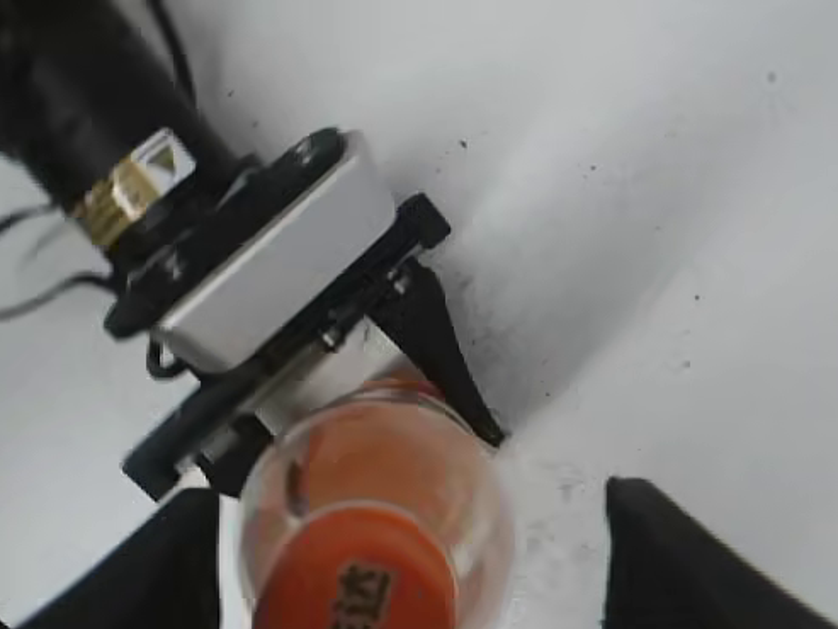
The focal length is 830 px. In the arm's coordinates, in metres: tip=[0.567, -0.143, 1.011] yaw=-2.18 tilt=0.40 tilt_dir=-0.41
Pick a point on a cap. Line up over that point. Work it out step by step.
Cap: at (354, 628)
Spot straight below the gripper: (414, 552)
Offset right in the image: about -0.008 m
Offset up in the image: about -0.008 m
Image right, in the arm's axes = (cos(yaw), sin(yaw)) = (cos(-2.18), sin(-2.18)) = (-0.572, -0.820)
Image up, in the arm's axes = (-sin(yaw), cos(yaw)) = (0.820, -0.572)
Move = offset right * image right + offset up * image up = -0.008 * (-0.572, -0.820) + (-0.008) * (0.820, -0.572) = (-0.002, 0.011) m
New position = tip + move = (0.567, -0.143) + (-0.002, 0.011) = (0.565, -0.132) m
Distance to move = sqrt((-0.002)^2 + 0.011^2) = 0.011 m
Already lined up (within 0.02 m)? 0.011 < 0.02, so yes
